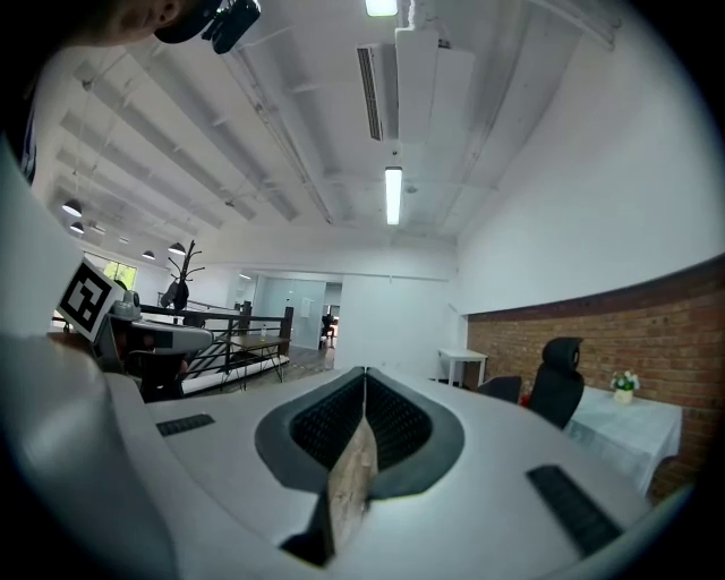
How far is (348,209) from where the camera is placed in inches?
133.87

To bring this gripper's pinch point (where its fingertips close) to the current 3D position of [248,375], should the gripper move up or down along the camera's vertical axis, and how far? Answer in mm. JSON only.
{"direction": "down", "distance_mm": 1405}

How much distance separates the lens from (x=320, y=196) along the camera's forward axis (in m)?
2.909

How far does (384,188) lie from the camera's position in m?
2.652

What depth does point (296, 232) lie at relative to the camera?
13.129ft

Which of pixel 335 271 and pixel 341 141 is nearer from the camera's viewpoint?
pixel 341 141

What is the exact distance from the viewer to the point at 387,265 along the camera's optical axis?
350.5 centimetres

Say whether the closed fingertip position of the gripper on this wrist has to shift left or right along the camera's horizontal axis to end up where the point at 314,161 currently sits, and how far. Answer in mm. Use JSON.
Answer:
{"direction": "left", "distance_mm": 773}

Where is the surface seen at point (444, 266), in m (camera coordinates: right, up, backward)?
(1.632, 0.395, -3.335)

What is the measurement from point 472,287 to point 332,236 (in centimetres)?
307.6

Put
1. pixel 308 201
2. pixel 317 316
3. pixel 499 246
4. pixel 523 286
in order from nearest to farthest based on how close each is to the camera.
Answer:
pixel 523 286
pixel 499 246
pixel 308 201
pixel 317 316

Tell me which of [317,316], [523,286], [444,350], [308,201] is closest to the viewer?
[523,286]

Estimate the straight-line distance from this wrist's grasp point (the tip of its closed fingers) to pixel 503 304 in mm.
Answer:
2351

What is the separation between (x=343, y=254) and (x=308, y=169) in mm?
1857

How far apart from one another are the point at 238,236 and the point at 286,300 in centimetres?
257.8

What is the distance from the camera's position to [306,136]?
180.9 cm

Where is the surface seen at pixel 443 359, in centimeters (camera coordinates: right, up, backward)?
(149.3, -141.7, -296.5)

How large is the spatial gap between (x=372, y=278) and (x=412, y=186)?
198.5 cm

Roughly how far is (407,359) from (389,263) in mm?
1959

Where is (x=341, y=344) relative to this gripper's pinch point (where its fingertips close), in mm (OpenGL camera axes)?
(-475, -1134, -3198)

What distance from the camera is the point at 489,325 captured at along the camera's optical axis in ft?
7.125

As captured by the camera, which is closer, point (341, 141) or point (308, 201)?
point (341, 141)

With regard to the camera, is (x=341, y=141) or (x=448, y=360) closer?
(x=341, y=141)

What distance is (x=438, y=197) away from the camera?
249.1 centimetres

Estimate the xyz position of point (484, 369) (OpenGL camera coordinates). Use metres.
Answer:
(1.750, -1.241, -2.076)

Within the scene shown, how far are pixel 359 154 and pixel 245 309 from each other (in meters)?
4.219

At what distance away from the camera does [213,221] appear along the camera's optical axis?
4065mm
